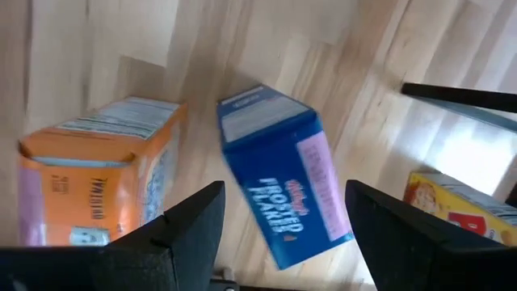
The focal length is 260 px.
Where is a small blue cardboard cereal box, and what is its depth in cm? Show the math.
Location: (283, 173)
Endpoints: (240, 188), (332, 163)
Apparent size = √((332 − 240)² + (188 − 163)²) = 95 px
Physical size ≈ 4.1 cm
Distance from the camera = focal length × physical size ÷ apparent size = 260 × 4.1 ÷ 95 = 11.2 cm
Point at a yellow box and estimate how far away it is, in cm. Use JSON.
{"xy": [456, 205], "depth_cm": 22.6}
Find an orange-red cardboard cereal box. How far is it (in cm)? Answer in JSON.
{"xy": [101, 182], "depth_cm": 9.4}
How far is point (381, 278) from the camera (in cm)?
8.0
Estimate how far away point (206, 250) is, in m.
0.082
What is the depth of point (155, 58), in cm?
19.8
